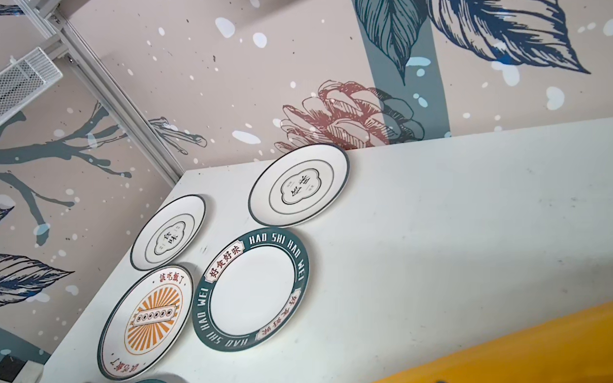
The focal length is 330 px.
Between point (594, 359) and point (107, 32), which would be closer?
point (594, 359)

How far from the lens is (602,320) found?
22.3 centimetres

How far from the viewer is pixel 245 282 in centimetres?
45.6

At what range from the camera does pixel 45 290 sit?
1.893 ft

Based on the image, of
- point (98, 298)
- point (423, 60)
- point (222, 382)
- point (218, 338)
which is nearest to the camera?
point (222, 382)

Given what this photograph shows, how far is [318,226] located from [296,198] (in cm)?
7.6

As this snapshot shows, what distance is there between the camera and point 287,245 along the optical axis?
46.1cm

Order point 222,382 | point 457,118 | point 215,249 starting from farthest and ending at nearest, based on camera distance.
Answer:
point 215,249 > point 457,118 > point 222,382

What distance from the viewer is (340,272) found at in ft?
1.348

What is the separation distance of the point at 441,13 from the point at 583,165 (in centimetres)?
21.8

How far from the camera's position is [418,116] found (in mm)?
515

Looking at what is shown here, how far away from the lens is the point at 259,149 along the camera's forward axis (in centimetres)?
68.1

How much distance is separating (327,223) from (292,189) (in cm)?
10.7

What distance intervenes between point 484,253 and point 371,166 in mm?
207

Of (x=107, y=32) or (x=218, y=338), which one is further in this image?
(x=107, y=32)

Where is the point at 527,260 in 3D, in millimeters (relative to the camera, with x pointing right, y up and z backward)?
(207, -62, -339)

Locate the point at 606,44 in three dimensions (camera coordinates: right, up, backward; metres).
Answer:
(0.308, 0.141, -0.395)

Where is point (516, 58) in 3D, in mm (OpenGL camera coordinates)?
(242, 144, -430)

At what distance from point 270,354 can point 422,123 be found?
37.5 cm

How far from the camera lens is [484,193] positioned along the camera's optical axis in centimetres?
41.1

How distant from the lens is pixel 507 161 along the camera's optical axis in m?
0.431

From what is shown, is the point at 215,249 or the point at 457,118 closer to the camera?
the point at 457,118

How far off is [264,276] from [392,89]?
31.1 centimetres
